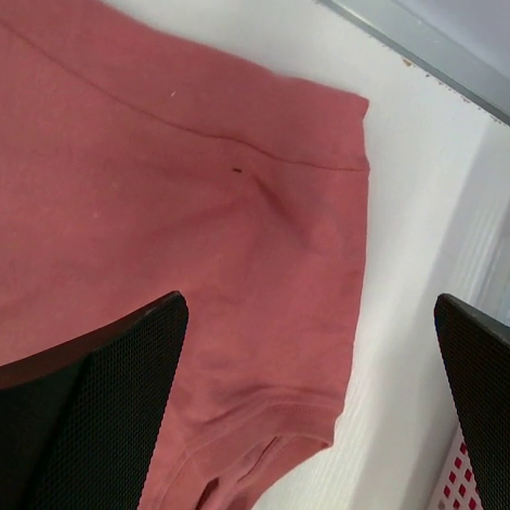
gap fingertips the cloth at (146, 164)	11.7 centimetres
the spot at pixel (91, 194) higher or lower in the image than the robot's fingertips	higher
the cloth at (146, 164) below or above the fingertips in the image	above
